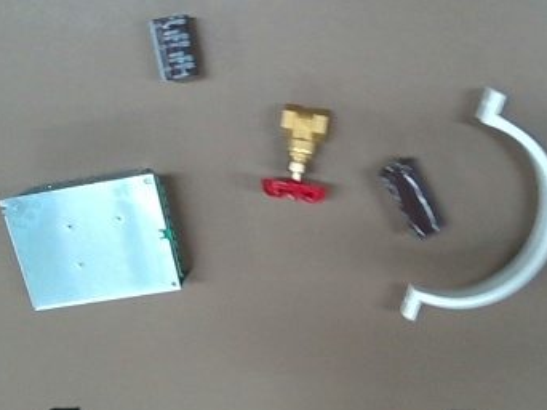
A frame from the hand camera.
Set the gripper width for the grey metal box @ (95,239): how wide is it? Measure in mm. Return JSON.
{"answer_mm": 131}
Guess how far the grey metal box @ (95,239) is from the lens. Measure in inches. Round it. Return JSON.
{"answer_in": 20}
